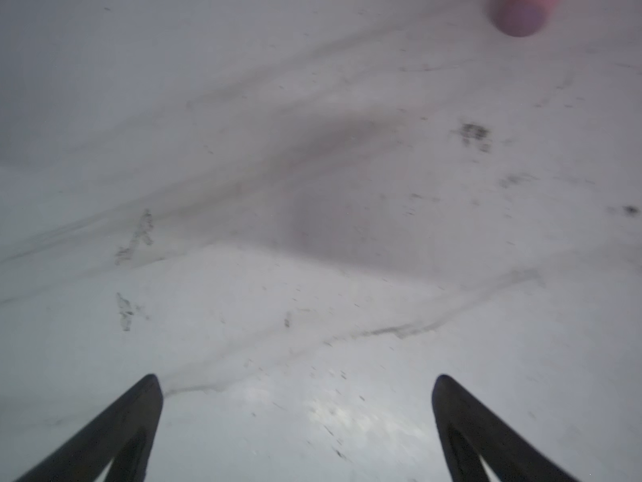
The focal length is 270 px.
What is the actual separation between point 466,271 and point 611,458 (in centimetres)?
12.8

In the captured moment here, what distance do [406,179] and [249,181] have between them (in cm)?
11.1

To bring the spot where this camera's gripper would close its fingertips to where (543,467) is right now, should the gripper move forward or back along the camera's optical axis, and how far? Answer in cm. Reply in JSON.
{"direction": "back", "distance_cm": 3.2}

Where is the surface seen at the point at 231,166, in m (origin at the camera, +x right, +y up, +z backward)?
(-0.068, 0.053, -0.197)

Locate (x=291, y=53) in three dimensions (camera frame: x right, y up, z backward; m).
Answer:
(-0.023, 0.129, -0.196)

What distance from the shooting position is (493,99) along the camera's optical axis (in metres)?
0.18

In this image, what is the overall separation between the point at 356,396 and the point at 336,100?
19.2cm

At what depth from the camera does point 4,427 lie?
20.6 centimetres

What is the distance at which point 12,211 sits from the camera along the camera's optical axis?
0.21 metres

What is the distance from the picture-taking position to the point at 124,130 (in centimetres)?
20.5

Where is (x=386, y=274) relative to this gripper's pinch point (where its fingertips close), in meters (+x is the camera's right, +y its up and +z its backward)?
(0.050, 0.028, -0.091)

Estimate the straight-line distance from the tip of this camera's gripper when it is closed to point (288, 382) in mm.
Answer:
105

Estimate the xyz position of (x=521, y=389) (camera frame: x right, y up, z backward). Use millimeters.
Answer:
(124, -86, -179)

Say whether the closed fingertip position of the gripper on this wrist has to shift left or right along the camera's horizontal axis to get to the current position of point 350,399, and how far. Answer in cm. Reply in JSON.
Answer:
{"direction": "right", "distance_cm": 2.6}

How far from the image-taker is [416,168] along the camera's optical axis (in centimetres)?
18.7

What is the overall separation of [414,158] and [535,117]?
7.8 cm

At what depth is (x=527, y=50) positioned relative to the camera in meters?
0.18

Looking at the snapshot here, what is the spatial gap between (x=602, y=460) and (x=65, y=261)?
392 mm

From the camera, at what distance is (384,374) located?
185 mm

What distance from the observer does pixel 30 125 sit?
212 millimetres

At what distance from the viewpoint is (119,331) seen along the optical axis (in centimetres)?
20.0

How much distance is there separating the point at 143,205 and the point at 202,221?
5.2 centimetres
